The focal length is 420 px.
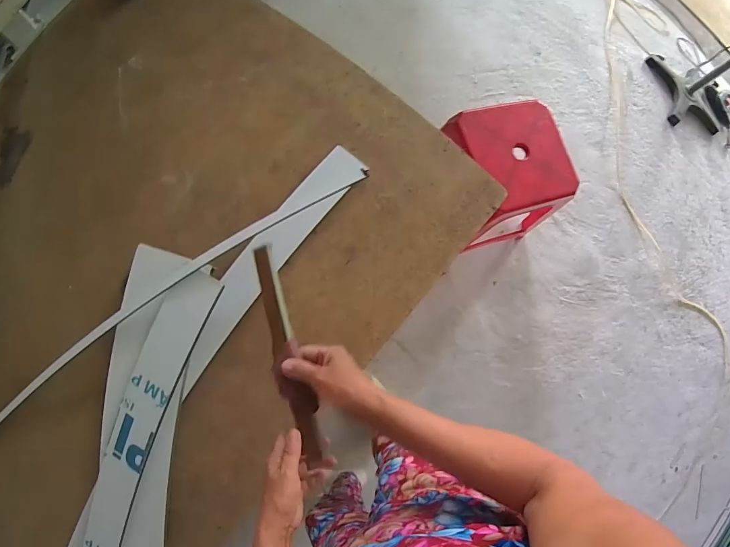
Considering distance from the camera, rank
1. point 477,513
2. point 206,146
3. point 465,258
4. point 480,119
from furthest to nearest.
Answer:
1. point 465,258
2. point 480,119
3. point 206,146
4. point 477,513

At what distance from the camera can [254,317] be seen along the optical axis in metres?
0.641

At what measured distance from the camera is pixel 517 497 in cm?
33.4

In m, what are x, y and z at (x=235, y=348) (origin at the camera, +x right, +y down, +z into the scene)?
(-0.208, 0.114, 0.636)

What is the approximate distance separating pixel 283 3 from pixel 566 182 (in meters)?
1.117

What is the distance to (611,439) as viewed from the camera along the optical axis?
3.764ft

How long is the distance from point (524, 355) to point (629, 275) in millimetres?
498

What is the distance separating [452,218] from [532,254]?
0.644 meters

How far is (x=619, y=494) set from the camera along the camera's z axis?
111.3cm

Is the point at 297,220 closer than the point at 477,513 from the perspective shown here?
No

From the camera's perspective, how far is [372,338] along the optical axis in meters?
0.668

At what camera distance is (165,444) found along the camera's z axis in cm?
58.8

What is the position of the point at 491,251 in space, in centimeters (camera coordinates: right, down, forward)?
(37.4, -7.0, 120.6)

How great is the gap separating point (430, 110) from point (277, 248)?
0.876 metres

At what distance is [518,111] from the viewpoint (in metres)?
0.826

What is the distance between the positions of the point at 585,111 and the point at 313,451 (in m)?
1.416

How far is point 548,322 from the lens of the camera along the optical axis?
3.996ft

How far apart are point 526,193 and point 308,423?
0.645 meters

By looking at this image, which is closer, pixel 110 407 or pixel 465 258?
pixel 110 407

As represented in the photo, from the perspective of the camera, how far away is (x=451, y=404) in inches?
45.28

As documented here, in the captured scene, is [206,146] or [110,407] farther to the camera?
[206,146]

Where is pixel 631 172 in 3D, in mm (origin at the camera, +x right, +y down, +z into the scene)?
(947, -397, 1265)

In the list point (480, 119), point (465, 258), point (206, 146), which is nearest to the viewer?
point (206, 146)
